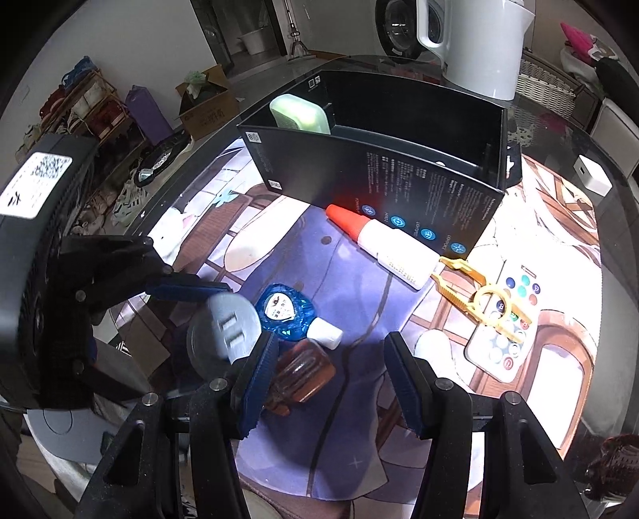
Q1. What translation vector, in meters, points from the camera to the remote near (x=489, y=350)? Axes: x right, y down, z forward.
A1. (0.096, 0.044, 0.121)

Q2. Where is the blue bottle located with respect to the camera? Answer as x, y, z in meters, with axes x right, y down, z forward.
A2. (-0.027, 0.020, 0.140)

